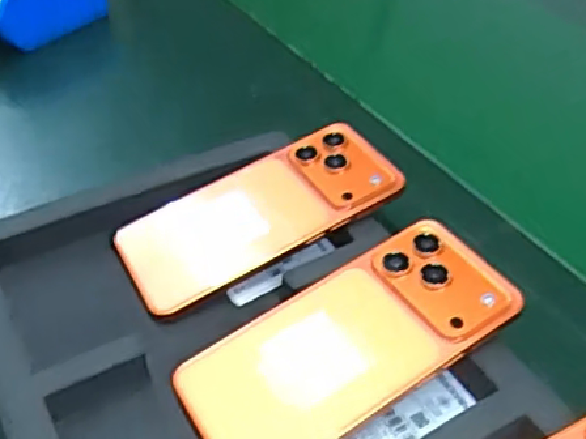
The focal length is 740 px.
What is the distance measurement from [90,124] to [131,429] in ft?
1.046

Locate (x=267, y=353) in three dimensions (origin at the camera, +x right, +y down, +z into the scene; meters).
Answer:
(-0.013, 0.064, 0.365)

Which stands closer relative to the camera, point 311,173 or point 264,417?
point 264,417

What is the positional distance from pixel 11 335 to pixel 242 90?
0.332 meters

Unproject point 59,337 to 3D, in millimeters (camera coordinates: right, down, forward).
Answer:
(-117, 59, 374)

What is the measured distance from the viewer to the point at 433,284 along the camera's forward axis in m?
0.381

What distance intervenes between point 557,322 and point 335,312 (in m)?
0.129

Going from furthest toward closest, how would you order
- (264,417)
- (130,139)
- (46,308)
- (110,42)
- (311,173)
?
1. (110,42)
2. (130,139)
3. (311,173)
4. (46,308)
5. (264,417)

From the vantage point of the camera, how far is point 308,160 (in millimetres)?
460

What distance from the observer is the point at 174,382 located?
0.364m

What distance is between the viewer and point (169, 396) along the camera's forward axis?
0.359 m

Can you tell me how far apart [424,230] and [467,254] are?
26 mm

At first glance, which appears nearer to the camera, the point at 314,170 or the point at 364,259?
the point at 364,259

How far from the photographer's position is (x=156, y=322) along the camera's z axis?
0.394 metres

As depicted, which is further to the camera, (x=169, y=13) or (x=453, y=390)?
(x=169, y=13)

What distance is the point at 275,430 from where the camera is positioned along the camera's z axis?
13.24 inches

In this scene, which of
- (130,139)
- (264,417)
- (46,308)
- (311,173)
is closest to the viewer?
(264,417)

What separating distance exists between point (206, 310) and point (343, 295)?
3.00 inches

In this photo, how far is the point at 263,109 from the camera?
613mm

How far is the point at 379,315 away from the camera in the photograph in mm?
375

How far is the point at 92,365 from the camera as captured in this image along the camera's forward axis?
35.8 centimetres

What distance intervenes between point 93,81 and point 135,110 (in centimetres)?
5.9

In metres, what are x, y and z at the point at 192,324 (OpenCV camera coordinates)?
(-0.054, 0.056, 0.399)
